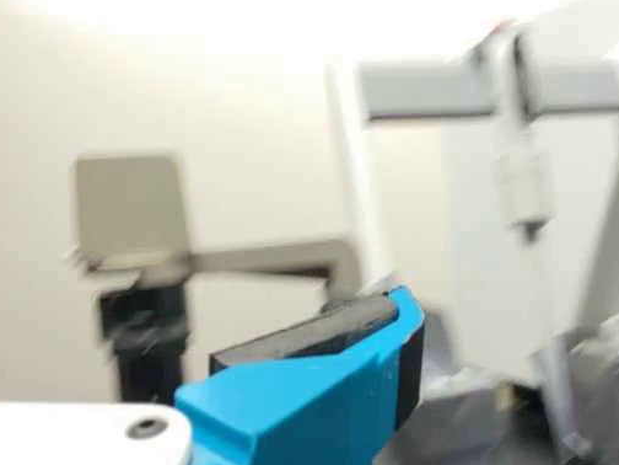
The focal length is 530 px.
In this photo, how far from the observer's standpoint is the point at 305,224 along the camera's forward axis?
0.993m

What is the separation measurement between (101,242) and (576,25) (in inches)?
20.14

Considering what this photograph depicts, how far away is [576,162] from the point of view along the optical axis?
572 mm

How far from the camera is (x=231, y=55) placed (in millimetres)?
968

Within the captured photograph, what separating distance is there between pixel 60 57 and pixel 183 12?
0.711ft

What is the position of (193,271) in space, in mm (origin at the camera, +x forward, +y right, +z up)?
(366, -78, -26)

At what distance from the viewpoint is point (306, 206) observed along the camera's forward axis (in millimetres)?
994

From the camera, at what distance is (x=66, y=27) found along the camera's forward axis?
0.936 metres

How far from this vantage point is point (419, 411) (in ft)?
1.243

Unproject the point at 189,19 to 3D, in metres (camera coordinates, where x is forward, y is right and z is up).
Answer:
(0.957, -0.207, 0.373)

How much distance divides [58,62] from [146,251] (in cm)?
72.4

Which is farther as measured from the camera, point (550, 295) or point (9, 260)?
point (9, 260)

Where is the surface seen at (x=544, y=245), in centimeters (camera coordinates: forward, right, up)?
(61.6, 27.6, -1.5)

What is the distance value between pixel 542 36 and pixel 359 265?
39.2 cm

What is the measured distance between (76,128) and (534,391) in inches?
32.19

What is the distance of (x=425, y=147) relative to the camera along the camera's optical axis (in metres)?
1.073

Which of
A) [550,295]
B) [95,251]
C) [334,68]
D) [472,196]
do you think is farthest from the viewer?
[472,196]

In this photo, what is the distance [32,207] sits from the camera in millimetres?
925

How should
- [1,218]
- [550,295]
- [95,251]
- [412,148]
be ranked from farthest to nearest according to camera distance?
[412,148], [1,218], [550,295], [95,251]

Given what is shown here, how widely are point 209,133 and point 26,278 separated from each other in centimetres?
38.6

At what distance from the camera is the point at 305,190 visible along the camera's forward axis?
3.256 ft

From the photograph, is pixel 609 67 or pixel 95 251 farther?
pixel 609 67

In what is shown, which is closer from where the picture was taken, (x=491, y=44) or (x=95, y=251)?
(x=95, y=251)
